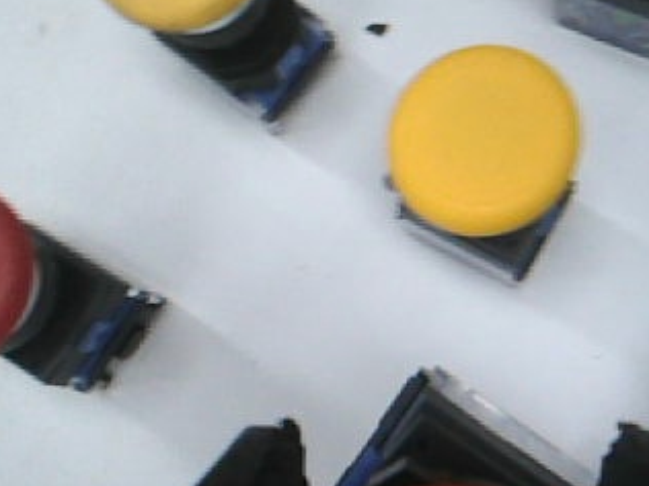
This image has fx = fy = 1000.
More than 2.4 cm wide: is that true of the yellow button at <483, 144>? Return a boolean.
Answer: true
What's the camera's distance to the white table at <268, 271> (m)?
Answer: 0.275 m.
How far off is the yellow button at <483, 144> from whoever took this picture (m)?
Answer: I'd say 0.215 m.
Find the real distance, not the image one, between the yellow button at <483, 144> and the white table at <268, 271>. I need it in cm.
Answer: Looks like 8.7 cm.
